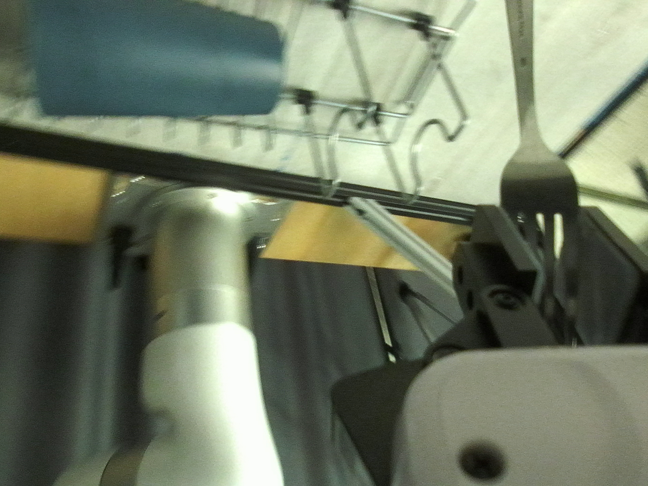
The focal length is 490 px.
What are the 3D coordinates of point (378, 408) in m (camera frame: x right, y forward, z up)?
(0.011, 0.096, -0.033)

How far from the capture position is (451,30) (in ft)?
1.333

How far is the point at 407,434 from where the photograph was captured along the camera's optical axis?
71 millimetres

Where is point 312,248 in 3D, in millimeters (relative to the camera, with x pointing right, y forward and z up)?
(-14, 624, -7)

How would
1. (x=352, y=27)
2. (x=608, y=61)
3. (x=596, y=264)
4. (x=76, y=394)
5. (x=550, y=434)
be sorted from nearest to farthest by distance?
(x=550, y=434), (x=596, y=264), (x=352, y=27), (x=608, y=61), (x=76, y=394)

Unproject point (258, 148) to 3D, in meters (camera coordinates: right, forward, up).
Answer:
(-0.064, 0.486, 0.094)

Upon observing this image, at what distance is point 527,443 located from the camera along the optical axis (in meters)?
0.066

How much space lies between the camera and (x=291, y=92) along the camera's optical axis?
17.11 inches

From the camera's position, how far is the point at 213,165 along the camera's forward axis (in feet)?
1.626

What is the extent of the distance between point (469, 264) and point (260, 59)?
21.5cm

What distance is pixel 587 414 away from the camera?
0.224ft

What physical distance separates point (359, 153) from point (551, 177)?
0.362 m

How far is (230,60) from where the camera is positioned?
29.3cm

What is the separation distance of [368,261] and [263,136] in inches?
10.04

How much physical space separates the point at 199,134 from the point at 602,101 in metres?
0.406

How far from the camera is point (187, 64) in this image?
285mm

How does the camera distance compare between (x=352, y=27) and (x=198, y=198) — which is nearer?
(x=352, y=27)

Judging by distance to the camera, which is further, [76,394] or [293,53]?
[76,394]

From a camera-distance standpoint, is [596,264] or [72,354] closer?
[596,264]

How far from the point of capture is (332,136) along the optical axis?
470 millimetres

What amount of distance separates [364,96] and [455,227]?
0.765ft

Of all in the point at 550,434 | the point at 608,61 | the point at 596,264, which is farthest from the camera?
the point at 608,61
